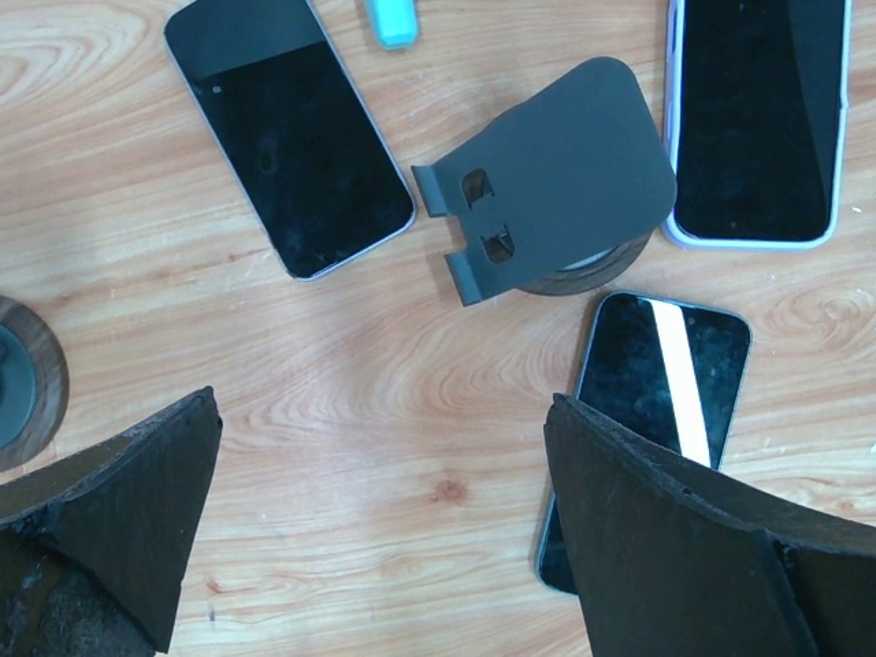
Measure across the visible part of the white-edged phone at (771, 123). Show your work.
Physical span: about 7.9 cm
Opposite edges: (665, 120), (845, 126)
Span in the image = sqrt((845 - 665)^2 + (126 - 120)^2) = 180 px
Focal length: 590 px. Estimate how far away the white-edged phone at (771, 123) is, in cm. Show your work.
Depth = focal length * physical span / span in the image = 590 * 7.9 / 180 = 25.9 cm
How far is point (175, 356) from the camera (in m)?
0.300
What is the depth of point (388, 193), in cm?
28.2
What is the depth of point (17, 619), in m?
0.066
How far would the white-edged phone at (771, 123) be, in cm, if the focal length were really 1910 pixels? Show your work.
Depth = focal length * physical span / span in the image = 1910 * 7.9 / 180 = 83.8 cm
